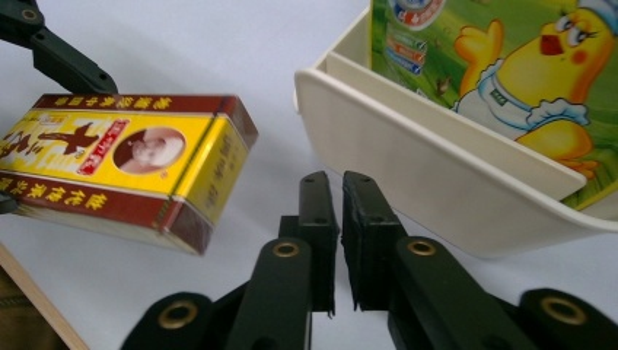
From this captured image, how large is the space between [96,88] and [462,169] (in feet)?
0.538

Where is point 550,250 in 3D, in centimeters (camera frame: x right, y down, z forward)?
(13.3, 4.1, 17.2)

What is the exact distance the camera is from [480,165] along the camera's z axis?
0.097 metres

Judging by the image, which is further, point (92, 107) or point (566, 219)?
point (92, 107)

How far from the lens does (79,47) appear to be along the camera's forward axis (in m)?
0.277

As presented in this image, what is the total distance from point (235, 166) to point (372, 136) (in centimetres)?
5.8

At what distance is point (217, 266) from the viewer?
0.605ft

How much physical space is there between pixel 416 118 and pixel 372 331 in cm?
11.0

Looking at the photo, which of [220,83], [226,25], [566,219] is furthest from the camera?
[226,25]

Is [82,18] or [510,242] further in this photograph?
[82,18]

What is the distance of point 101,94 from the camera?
149 mm

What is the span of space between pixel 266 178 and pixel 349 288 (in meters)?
0.084

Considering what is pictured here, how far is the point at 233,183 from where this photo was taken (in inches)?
5.25

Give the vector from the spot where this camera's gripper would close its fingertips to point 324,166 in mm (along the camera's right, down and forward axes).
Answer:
(1, -12, 95)

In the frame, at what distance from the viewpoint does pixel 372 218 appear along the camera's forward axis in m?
0.073

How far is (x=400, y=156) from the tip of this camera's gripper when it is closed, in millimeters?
34

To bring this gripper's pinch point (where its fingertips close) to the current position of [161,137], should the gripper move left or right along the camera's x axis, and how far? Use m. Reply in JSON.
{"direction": "left", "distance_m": 0.066}

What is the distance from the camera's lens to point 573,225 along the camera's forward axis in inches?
3.51

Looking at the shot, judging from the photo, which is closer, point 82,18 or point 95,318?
point 95,318

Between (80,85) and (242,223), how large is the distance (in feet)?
0.359

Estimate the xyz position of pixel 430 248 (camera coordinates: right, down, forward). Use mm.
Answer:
(25, 15, 66)

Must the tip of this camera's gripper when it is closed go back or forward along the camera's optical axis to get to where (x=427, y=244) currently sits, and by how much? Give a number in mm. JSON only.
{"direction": "back", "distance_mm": 46}

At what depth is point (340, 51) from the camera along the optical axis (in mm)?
184

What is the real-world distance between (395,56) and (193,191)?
0.137m

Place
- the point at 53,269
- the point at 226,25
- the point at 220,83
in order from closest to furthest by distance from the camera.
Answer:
the point at 53,269 → the point at 220,83 → the point at 226,25

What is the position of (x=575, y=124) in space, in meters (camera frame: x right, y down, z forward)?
(0.094, -0.018, 0.111)

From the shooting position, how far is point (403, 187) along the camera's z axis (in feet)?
0.491
